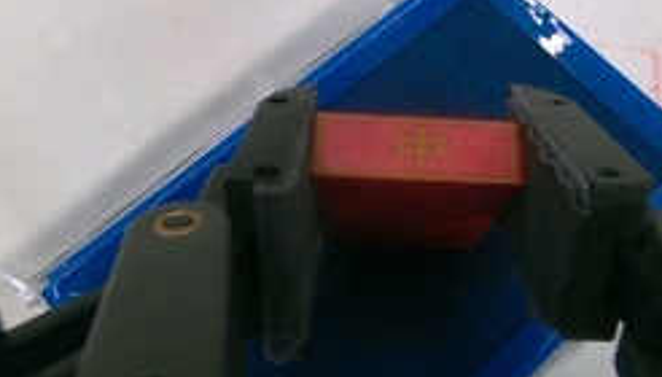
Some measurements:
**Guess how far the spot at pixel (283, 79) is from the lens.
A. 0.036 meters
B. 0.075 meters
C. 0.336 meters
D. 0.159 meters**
D.

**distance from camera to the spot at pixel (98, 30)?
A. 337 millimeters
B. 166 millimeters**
B.

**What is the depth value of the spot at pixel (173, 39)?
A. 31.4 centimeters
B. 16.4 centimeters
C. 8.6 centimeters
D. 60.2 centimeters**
B.

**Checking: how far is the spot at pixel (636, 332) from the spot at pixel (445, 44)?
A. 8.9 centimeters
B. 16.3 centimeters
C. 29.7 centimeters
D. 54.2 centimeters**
A.

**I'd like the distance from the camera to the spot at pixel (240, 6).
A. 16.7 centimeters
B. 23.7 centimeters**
A.

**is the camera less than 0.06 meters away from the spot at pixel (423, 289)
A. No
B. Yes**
A.

